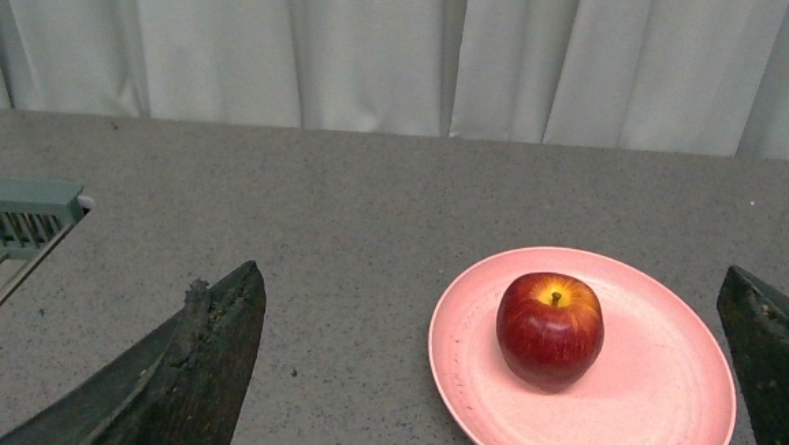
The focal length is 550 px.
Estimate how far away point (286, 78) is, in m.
0.70
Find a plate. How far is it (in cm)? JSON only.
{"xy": [657, 407], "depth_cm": 39.8}
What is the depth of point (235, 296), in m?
0.09
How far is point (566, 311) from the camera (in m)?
0.38
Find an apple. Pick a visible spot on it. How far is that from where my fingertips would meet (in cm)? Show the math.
Where the fingertips would meet: at (492, 282), depth ≈ 10.2 cm
Apple: at (550, 327), depth ≈ 37.2 cm
Ahead = object depth − fingertip depth = 37.2 − 10.2 = 27.0 cm
Right of the fingertips ≈ 6.7 cm
Down from the fingertips ≈ 8.1 cm
Distance = √(ahead² + right² + down²) = √(27.0² + 6.7² + 8.1²) = 29.0 cm
